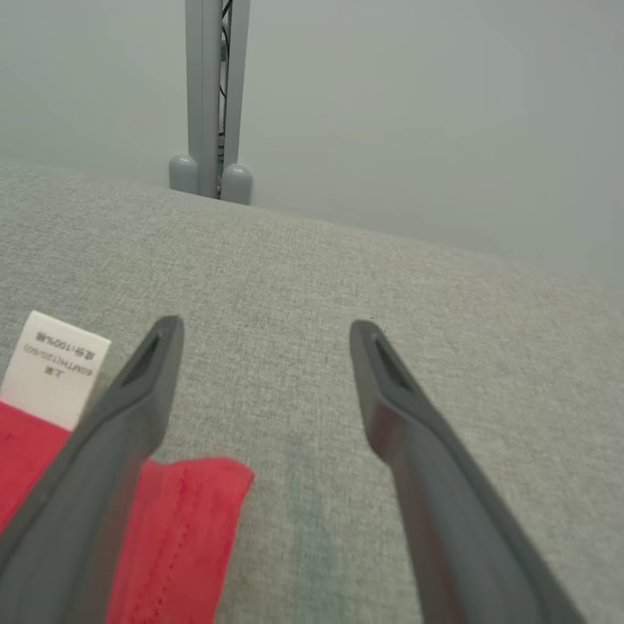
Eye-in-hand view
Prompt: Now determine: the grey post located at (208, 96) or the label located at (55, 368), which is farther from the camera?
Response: grey post

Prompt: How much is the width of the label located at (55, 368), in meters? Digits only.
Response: 0.027

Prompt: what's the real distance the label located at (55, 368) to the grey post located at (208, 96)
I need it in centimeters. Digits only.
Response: 45.6

